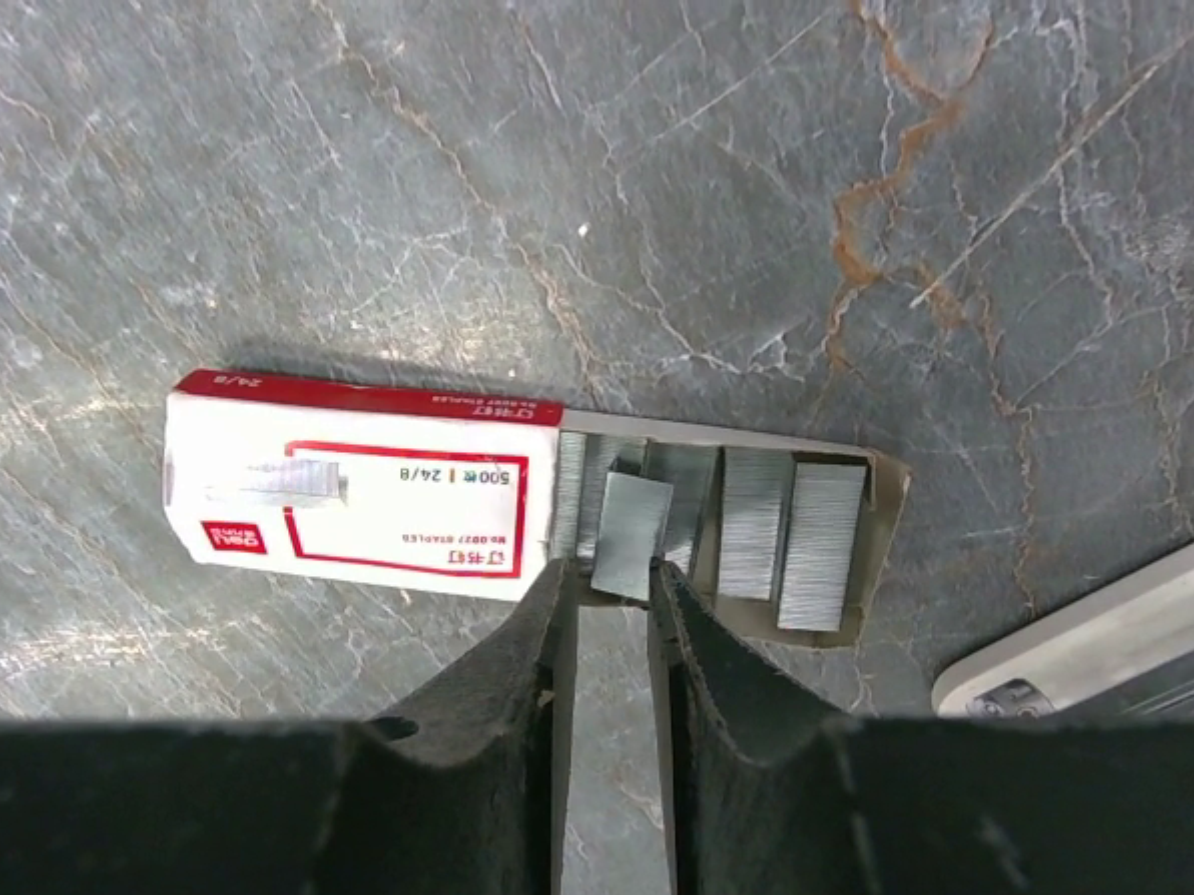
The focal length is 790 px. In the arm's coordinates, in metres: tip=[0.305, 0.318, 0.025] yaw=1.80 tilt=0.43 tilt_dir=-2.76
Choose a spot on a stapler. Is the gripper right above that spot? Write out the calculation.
Stapler: at (1126, 639)
Spot straight below the gripper: (610, 569)
Error right in the picture ≈ 0.099 m
Error up in the picture ≈ -0.011 m
Picture right, in the arm's axes = (cos(yaw), sin(yaw)) = (cos(1.80), sin(1.80)) = (-0.227, 0.974)
Picture up, in the arm's axes = (-sin(yaw), cos(yaw)) = (-0.974, -0.227)
Move = error right × picture right + error up × picture up = 0.099 × (-0.227, 0.974) + (-0.011) × (-0.974, -0.227) = (-0.012, 0.099) m
Goal = tip + move = (0.305, 0.318) + (-0.012, 0.099) = (0.293, 0.417) m
Distance to move = √((-0.012)² + 0.099²) = 0.100 m
Lined up (within 0.02 m)? 0.100 ≥ 0.02, so no
